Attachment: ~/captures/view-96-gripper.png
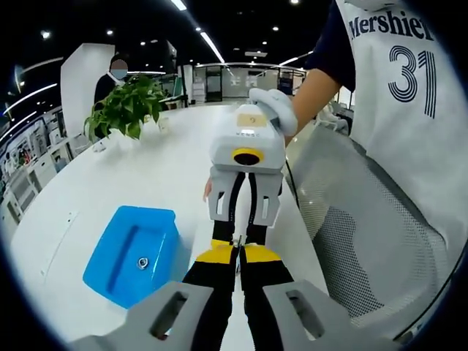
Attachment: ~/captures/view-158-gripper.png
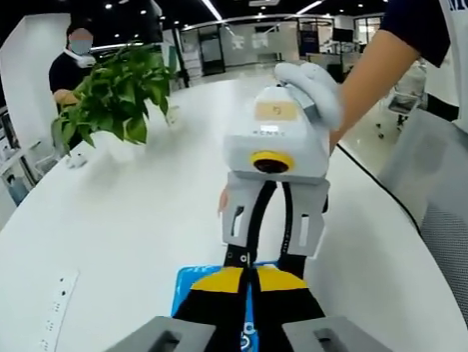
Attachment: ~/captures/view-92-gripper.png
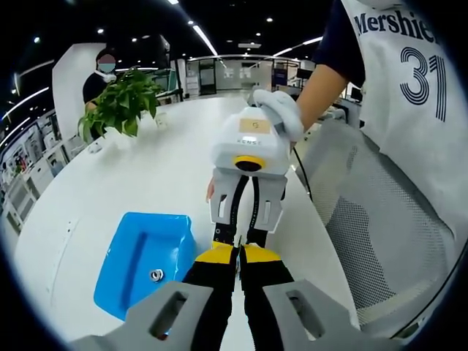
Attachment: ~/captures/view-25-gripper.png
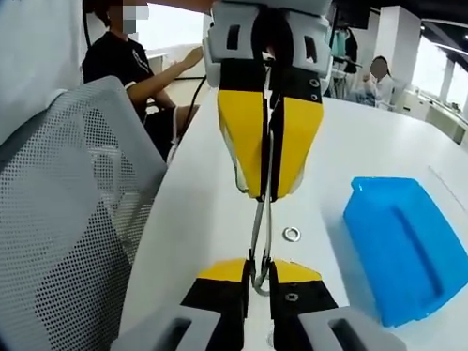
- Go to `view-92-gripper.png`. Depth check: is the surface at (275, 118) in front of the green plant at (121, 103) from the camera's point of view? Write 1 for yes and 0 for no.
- 1
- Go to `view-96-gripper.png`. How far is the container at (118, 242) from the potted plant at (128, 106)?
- 0.5 m.
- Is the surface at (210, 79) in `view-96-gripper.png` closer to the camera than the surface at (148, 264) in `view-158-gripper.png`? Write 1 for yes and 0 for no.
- 0
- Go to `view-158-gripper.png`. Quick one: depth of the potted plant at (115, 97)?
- 0.4 m.
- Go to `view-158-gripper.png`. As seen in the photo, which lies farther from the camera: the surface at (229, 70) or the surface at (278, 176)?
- The surface at (229, 70).
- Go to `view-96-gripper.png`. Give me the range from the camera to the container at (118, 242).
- 0.2 m.
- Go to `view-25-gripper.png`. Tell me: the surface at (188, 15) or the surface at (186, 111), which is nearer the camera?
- The surface at (186, 111).
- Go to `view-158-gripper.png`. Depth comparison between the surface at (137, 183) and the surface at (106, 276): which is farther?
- The surface at (137, 183).
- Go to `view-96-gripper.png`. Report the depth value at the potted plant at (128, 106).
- 0.4 m.
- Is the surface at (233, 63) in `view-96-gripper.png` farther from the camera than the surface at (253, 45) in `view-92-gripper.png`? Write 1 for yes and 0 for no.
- 1
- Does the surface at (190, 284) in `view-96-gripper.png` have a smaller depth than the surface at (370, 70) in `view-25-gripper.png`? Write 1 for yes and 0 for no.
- 1
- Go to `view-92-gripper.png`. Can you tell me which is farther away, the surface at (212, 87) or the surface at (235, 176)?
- The surface at (212, 87).
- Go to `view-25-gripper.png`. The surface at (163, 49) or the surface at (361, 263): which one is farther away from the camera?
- The surface at (163, 49).
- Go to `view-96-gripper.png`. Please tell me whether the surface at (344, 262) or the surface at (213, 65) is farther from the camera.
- The surface at (213, 65).
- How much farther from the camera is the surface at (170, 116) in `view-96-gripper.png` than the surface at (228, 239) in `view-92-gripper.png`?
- 1.1 m.
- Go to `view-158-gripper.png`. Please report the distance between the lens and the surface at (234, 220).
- 0.2 m.
